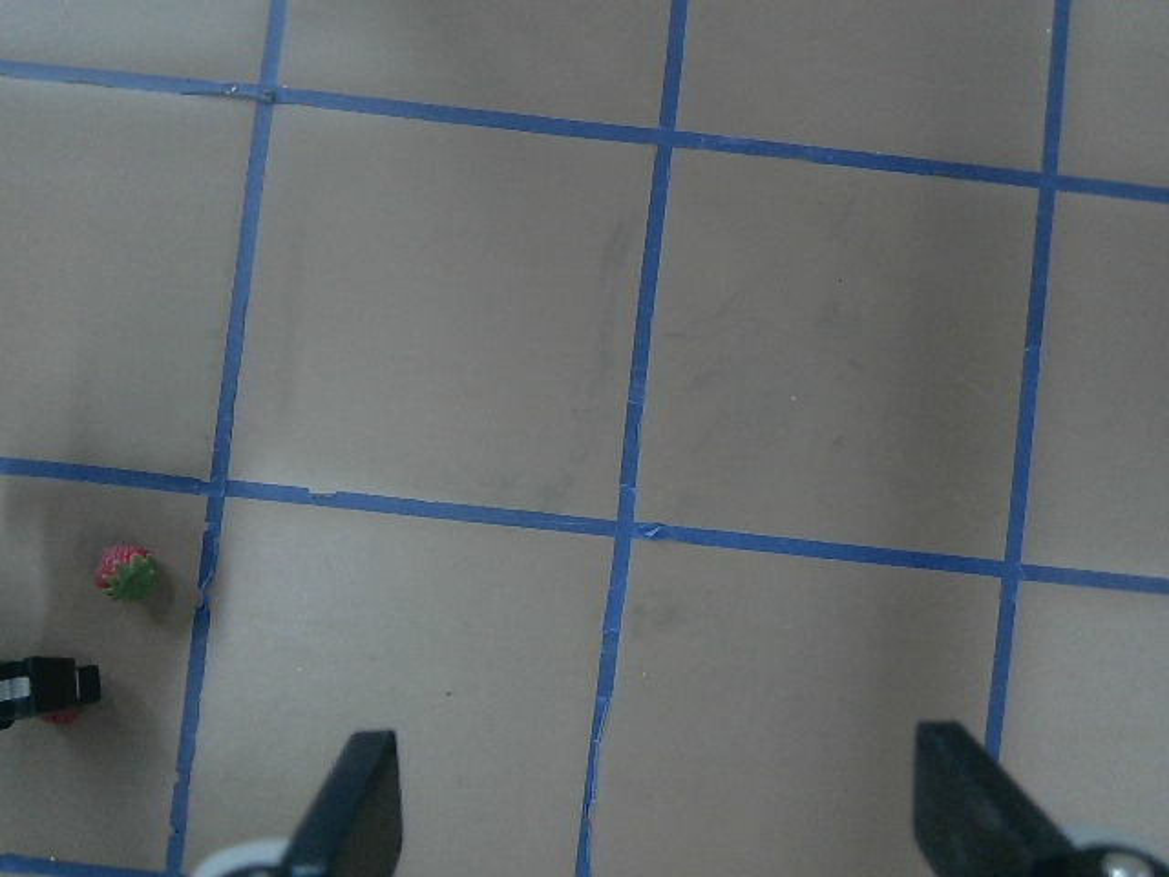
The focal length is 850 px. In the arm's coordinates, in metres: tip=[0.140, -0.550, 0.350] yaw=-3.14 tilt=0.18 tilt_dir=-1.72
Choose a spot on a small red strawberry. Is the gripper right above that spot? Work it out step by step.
Small red strawberry: pixel (128, 570)
Spot straight below the gripper: (599, 580)
Gap right in the image ≈ -0.266 m
Gap up in the image ≈ 0.014 m
Image right, in the arm's axes = (cos(yaw), sin(yaw)) = (cos(-3.14), sin(-3.14)) = (-1.000, -0.002)
Image up, in the arm's axes = (-sin(yaw), cos(yaw)) = (0.002, -1.000)
Move = gap right × image right + gap up × image up = -0.266 × (-1.000, -0.002) + 0.014 × (0.002, -1.000) = (0.266, -0.013) m
Target = tip + move = (0.140, -0.550) + (0.266, -0.013) = (0.406, -0.563) m
Distance to move = √(0.266² + (-0.013)²) = 0.266 m
Lined up (within 0.02 m)? 0.266 ≥ 0.02, so no
